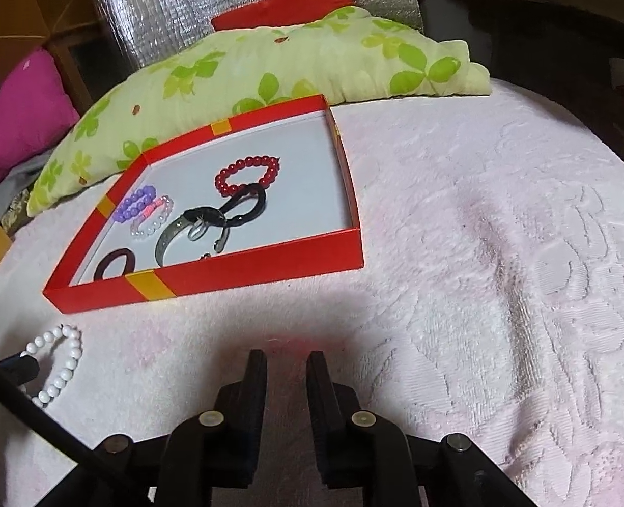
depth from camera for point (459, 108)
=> About 14 in.
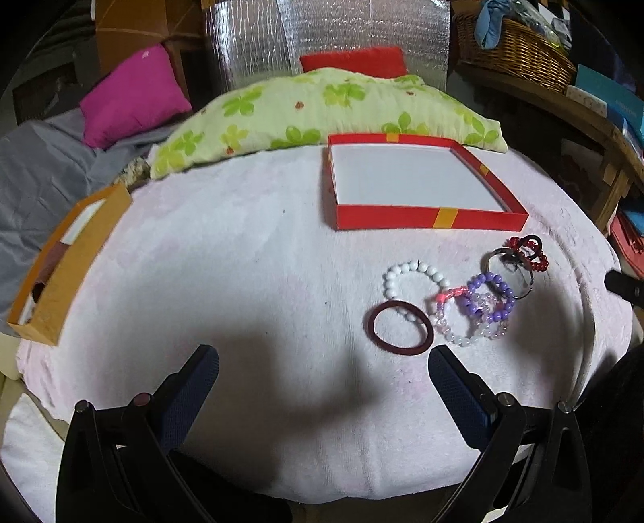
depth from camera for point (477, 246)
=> About 10 in.
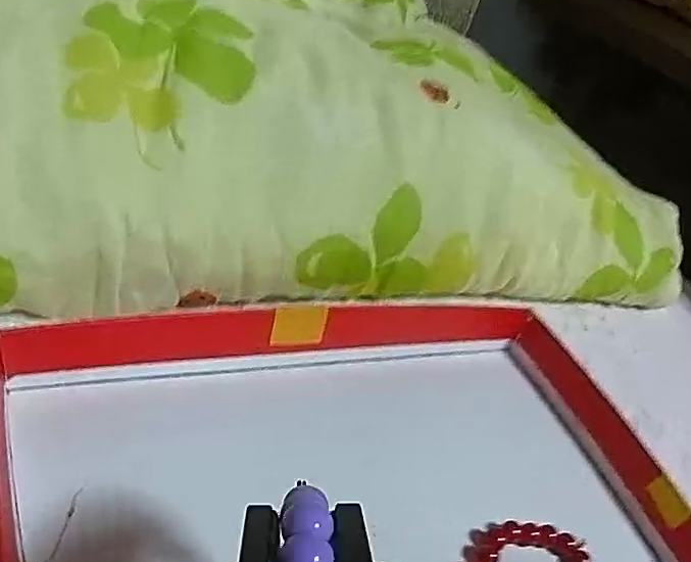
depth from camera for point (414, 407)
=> About 11 in.
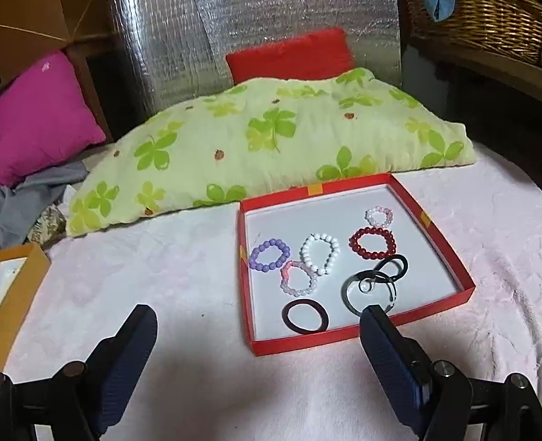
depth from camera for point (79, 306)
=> About 15 in.
